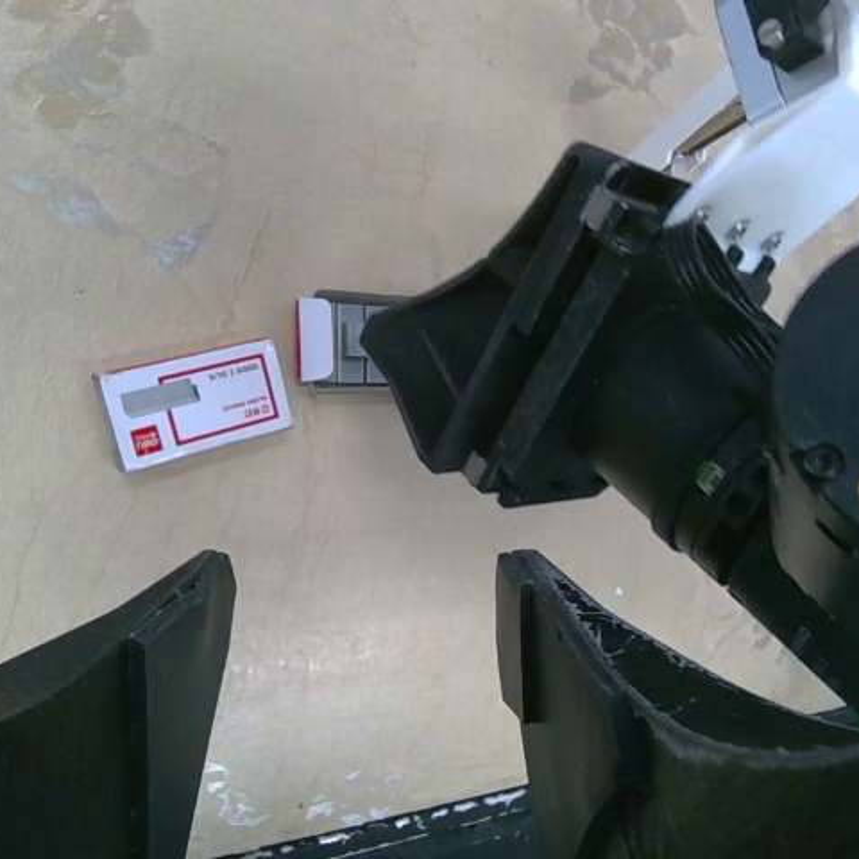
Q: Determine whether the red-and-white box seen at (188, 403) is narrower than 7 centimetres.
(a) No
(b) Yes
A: b
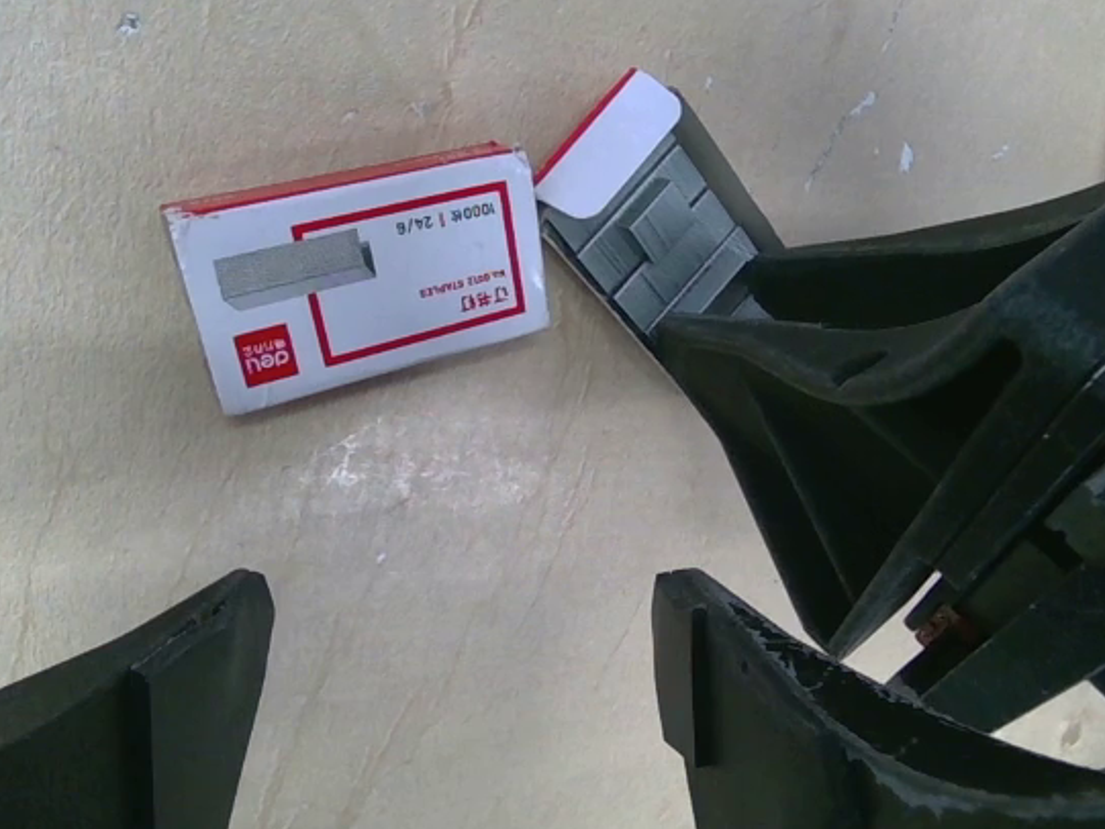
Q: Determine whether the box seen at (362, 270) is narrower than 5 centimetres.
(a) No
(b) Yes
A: b
